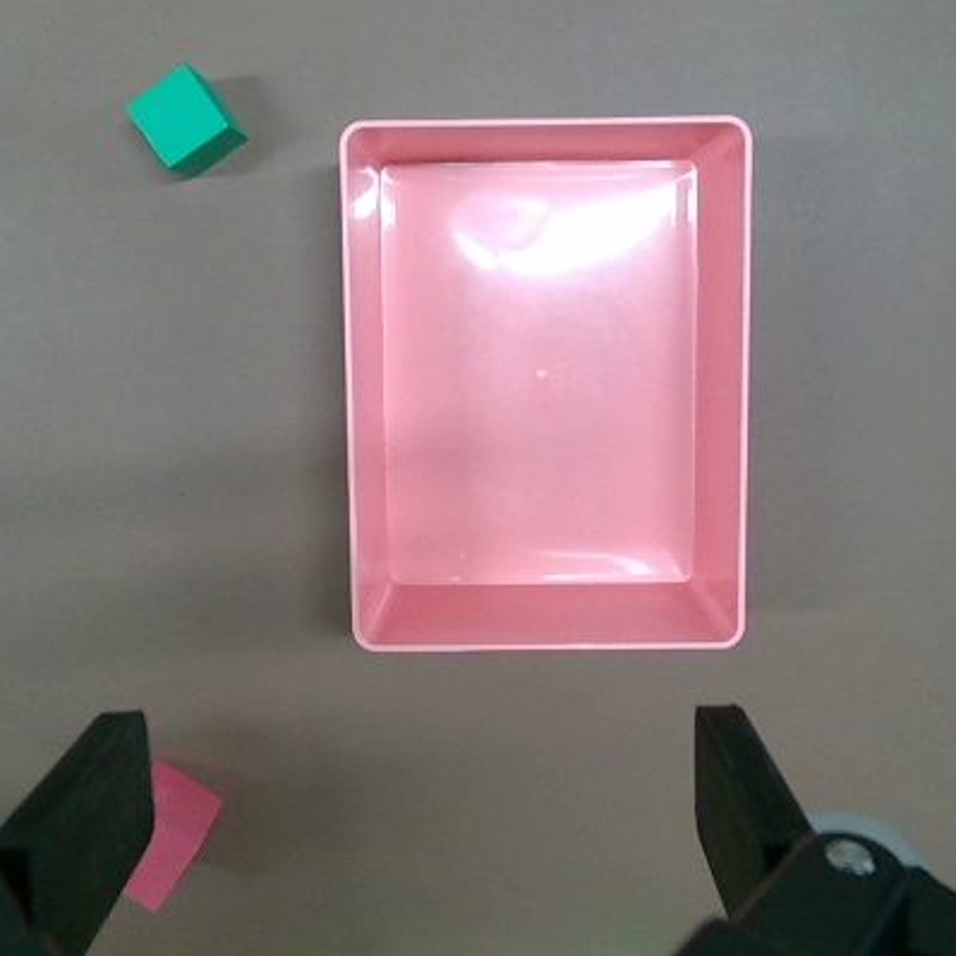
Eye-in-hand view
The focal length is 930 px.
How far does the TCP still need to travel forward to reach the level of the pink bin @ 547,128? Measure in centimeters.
41.4

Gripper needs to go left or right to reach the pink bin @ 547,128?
right

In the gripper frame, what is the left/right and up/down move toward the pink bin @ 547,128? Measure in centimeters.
5.2 to the right / 16.7 up

